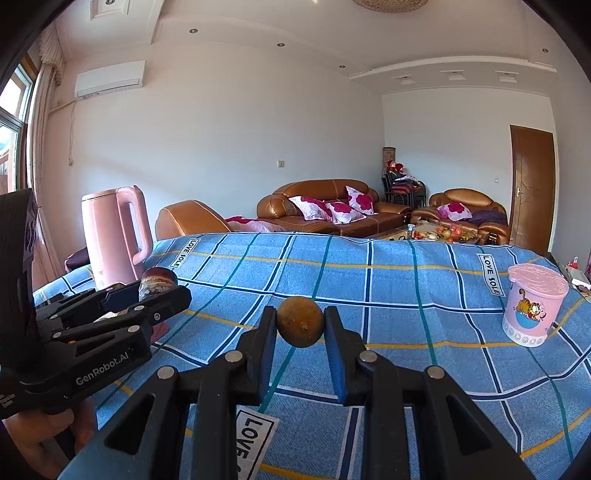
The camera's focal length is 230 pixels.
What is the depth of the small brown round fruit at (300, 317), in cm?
11.9
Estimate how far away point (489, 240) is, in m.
2.116
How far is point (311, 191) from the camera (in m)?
2.828
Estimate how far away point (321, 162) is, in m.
3.156
